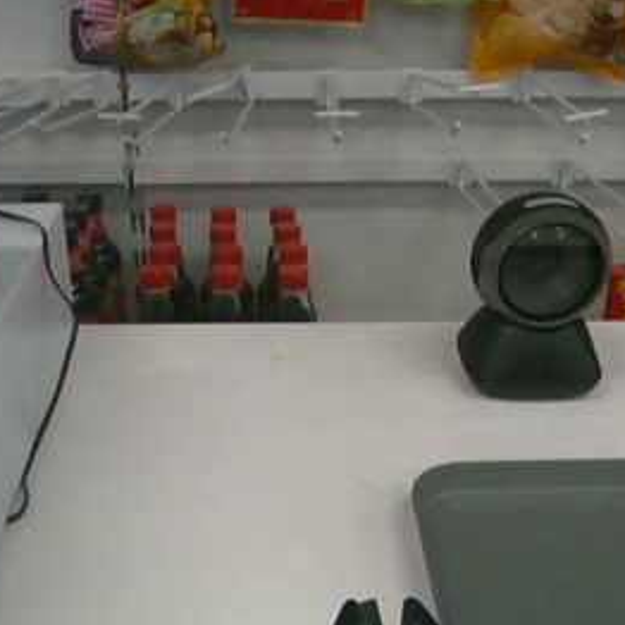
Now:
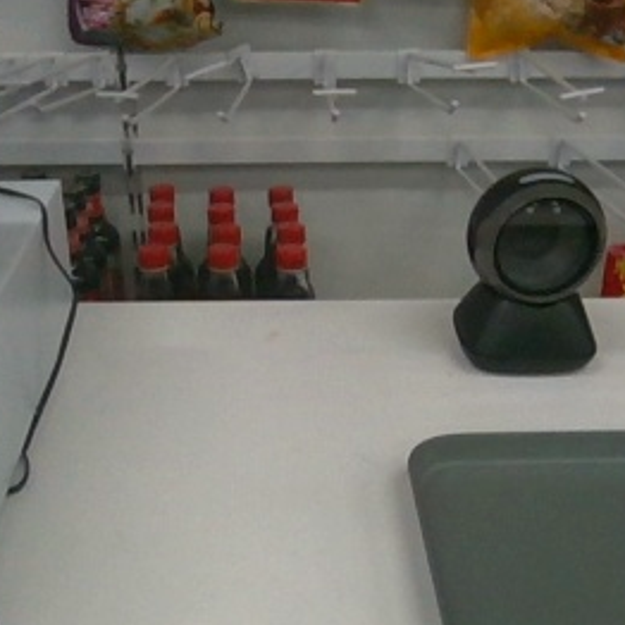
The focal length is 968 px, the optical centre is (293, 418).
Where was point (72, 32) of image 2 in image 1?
[74, 51]
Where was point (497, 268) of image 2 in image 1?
[501, 293]
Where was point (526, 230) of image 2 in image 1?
[530, 254]
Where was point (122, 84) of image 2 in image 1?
[124, 104]
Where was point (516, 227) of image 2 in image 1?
[520, 252]
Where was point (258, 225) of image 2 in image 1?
[260, 245]
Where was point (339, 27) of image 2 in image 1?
[342, 47]
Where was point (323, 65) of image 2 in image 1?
[325, 85]
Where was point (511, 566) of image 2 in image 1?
[517, 599]
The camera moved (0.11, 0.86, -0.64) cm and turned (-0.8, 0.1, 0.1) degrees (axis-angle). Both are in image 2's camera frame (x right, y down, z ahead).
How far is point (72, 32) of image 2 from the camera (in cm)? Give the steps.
Match in image 1: (74, 51)
Lens distortion: small
With the camera's turn undone = (74, 51) rotated by (0.8, -0.1, -0.1) degrees = (70, 36)
Parallax in y = 36 − 32 = 4 px, too small to triangulate
Depth ≈ 105.7 cm
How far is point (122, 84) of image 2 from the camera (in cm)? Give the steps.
Match in image 1: (124, 104)
Lens distortion: small
With the camera's turn undone = (124, 104) rotated by (0.8, -0.1, -0.1) degrees = (121, 89)
Parallax in y = 89 − 84 = 5 px, too small to triangulate
Depth ≈ 109.8 cm
